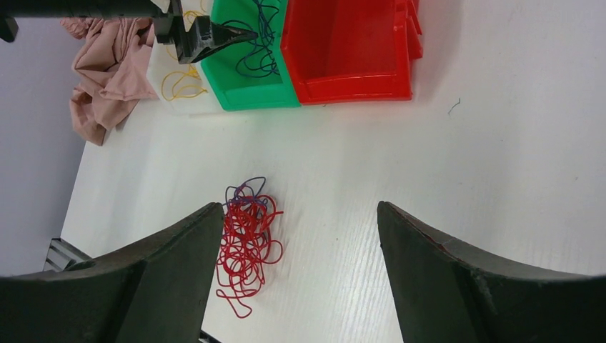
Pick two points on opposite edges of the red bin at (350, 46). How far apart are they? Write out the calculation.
Physical size ≈ 13.5 cm
Edge pixels: (282, 52), (421, 52)
Apparent size = 421 - 282 = 139 px
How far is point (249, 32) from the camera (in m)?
0.314
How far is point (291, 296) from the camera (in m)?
0.336
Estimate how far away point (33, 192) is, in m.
0.655
